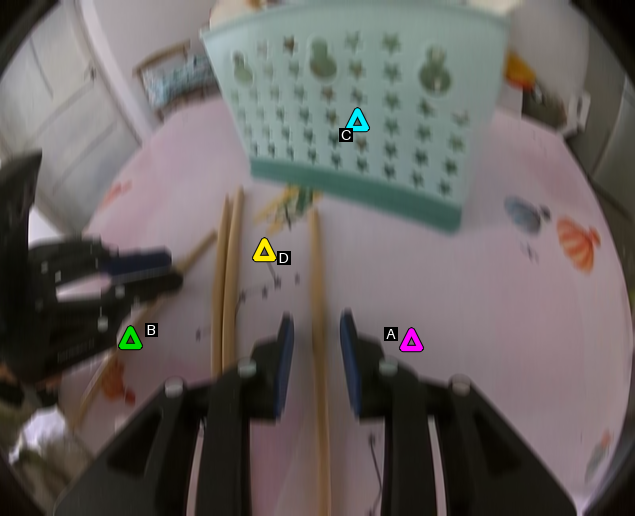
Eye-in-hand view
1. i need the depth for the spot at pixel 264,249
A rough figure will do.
Looks like 17 centimeters.
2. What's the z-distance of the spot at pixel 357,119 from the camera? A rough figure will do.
Roughly 12 centimeters from the viewpoint.
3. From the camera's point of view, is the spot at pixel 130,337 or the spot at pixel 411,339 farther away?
The spot at pixel 130,337.
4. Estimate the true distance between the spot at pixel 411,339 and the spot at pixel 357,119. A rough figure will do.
They're about 13 centimeters apart.
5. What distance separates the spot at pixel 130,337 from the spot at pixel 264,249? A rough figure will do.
Straight line: 13 centimeters.
